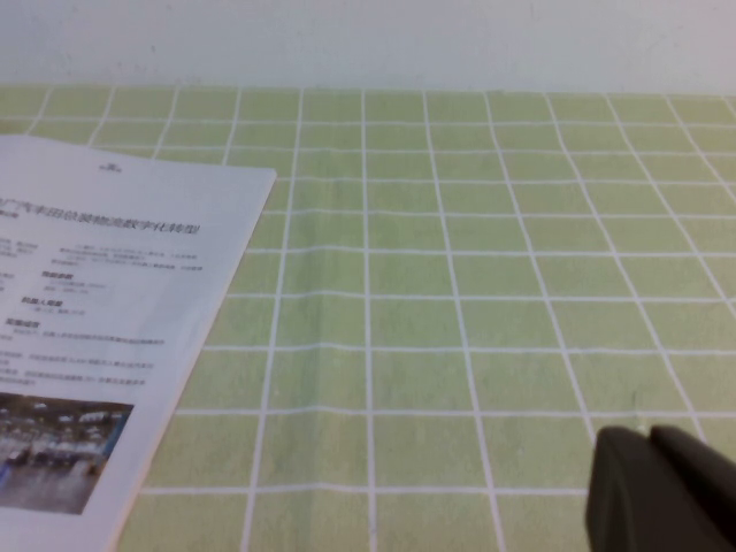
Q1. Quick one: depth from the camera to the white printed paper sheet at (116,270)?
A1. around 0.385 m

